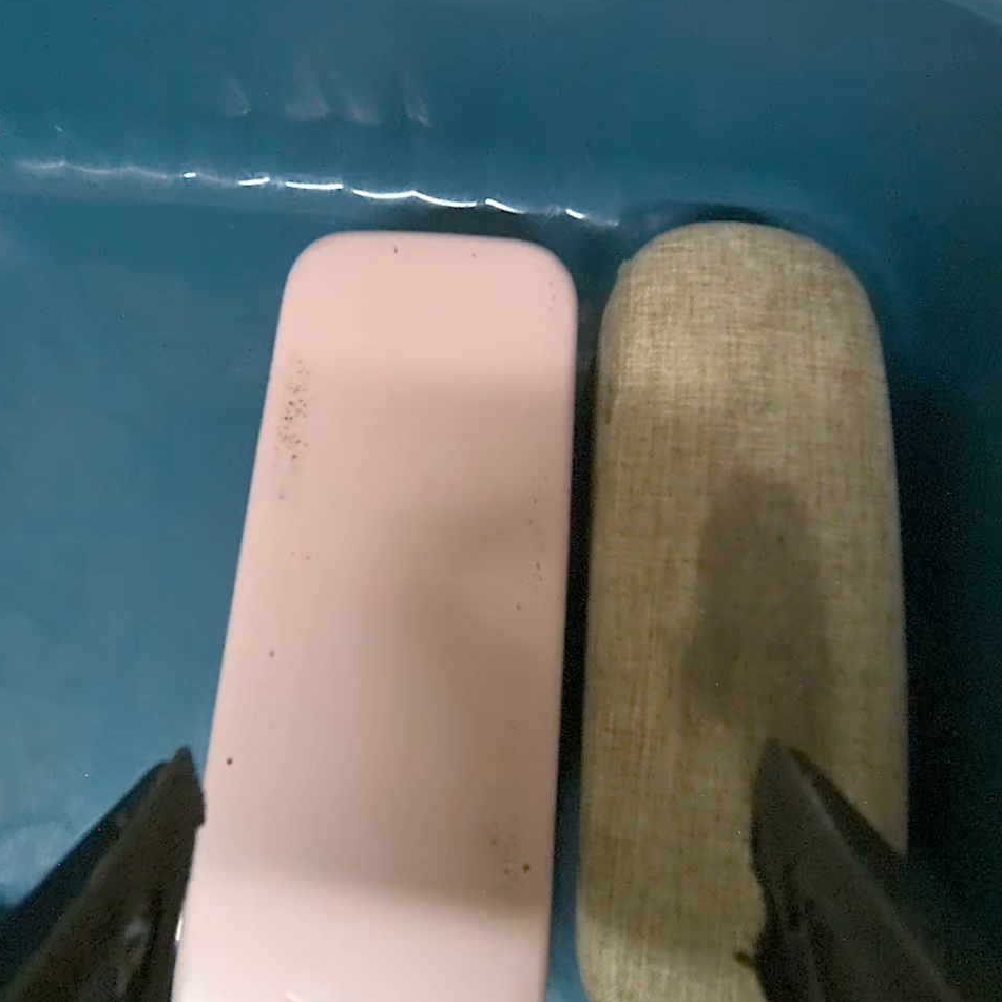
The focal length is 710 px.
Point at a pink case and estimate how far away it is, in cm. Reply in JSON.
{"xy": [373, 850], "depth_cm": 13.4}
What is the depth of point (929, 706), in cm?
15.1
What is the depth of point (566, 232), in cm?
19.5
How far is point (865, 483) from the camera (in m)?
0.142
